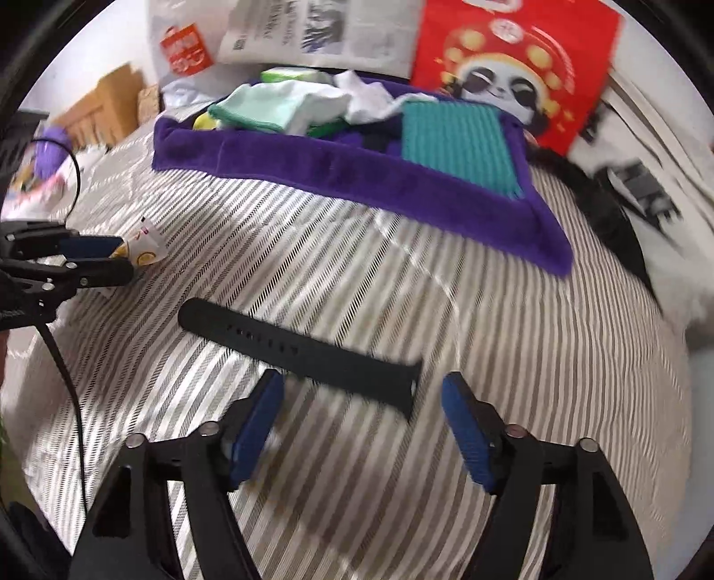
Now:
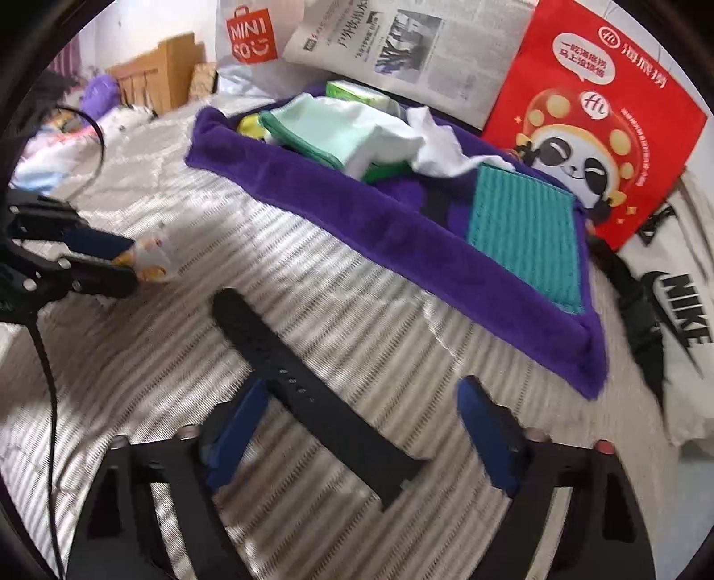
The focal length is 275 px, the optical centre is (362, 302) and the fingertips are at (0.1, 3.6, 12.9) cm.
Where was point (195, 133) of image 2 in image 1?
[156, 142]
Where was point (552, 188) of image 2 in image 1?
[474, 106]
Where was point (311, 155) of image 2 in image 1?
[256, 128]
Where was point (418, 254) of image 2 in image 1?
[359, 178]
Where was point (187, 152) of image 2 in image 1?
[152, 160]
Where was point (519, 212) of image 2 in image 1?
[447, 131]
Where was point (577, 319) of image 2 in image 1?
[519, 201]
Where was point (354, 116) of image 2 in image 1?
[288, 91]
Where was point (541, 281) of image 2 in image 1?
[478, 178]
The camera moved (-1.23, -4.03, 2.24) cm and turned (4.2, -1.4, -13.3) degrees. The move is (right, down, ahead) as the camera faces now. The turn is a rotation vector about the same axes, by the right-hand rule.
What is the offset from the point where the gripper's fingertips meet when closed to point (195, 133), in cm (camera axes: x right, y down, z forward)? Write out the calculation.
Same point in image 1: (156, 142)
Lens distortion: too large to triangulate
Depth by eye ≈ 17.2 cm
Right of the camera ≈ -14.6 cm
Down from the camera ≈ -14.8 cm
Offset = (right, down, depth) - fingertips = (-14.6, -14.8, 17.2) - (0.1, 3.6, 12.9) = (-14.7, -18.4, 4.3) cm
Between the fingers? no
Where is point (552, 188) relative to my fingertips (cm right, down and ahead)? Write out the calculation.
Same point in image 1: (474, 106)
Lens distortion: too large to triangulate
Depth by eye ≈ 17.2 cm
Right of the camera ≈ 15.6 cm
Down from the camera ≈ -9.4 cm
Offset = (right, down, depth) - fingertips = (15.6, -9.4, 17.2) - (0.1, 3.6, 12.9) = (15.5, -13.0, 4.3) cm
Between the fingers? no
